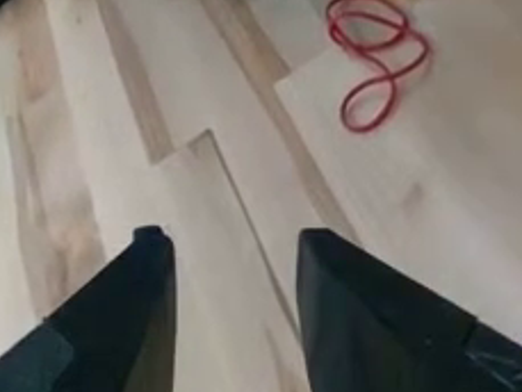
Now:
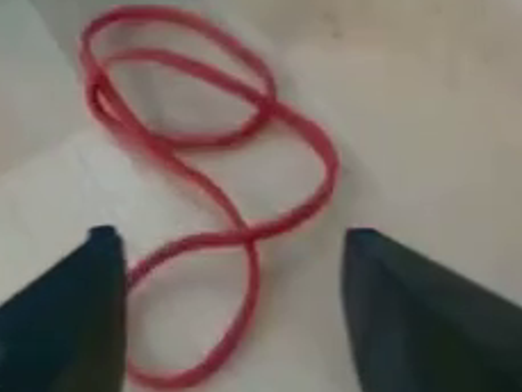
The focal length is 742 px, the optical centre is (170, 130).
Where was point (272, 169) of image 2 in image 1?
[402, 52]
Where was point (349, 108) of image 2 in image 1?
[437, 26]
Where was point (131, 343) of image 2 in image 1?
[348, 119]
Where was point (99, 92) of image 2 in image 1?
[334, 30]
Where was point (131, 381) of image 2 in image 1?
[348, 131]
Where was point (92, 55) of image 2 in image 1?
[330, 15]
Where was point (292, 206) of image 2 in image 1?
[409, 63]
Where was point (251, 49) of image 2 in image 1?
[400, 7]
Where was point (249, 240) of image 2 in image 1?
[392, 78]
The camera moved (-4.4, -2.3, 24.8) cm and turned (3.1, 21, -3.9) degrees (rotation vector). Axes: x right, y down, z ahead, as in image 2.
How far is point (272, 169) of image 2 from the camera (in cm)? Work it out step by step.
Match in image 1: (402, 52)
Lens distortion: small
With the camera's turn undone = (402, 52) rotated by (-3.1, -21, 3.9) degrees = (126, 101)
Shift in x = 126 - 272 = -146 px
Pixels from centre = 126 - 170 = -44 px
Depth = (focal length * move right - pixels from centre * move ahead) / shift = (742 * (-4.4) - (-44) * 24.8) / (-146) = (-3264.8 - (-1091.2)) / (-146) = -2173.6 / (-146) = 14.9 cm
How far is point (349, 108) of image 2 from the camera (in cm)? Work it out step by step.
Match in image 1: (437, 26)
Lens distortion: small
With the camera's turn undone = (437, 26) rotated by (-3.1, -21, 3.9) degrees = (158, 80)
Shift in x = 158 - 349 = -191 px
Pixels from centre = 158 - 170 = -12 px
Depth = (focal length * move right - pixels from centre * move ahead) / shift = (742 * (-4.4) - (-12) * 24.8) / (-191) = (-3264.8 - (-297.6)) / (-191) = -2967.2 / (-191) = 15.5 cm
